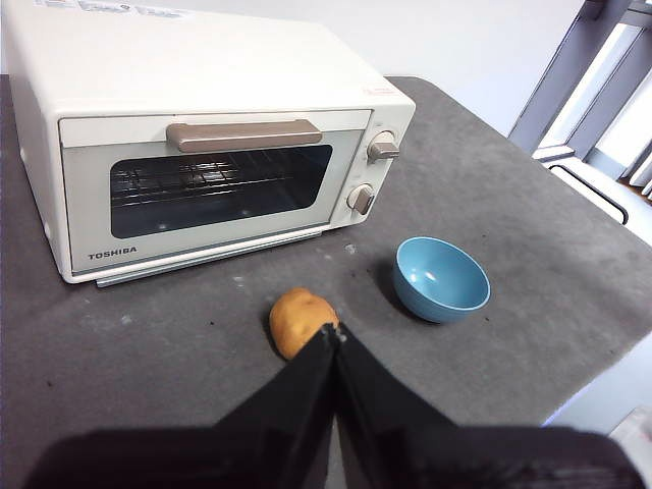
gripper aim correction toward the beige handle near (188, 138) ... 11 centimeters to the left and 2 centimeters up
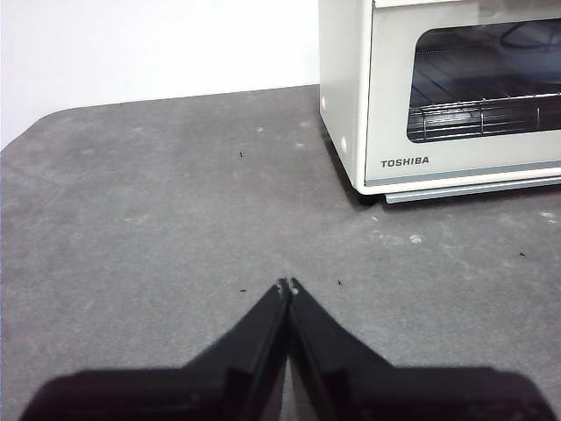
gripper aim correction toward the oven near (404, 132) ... 10 centimeters to the right and 2 centimeters up
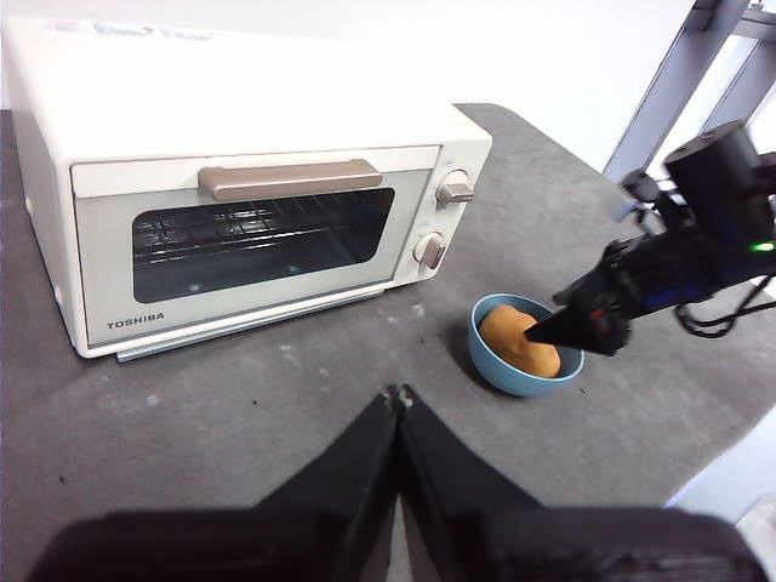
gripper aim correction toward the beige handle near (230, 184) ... 11 centimeters to the left and 1 centimeter up
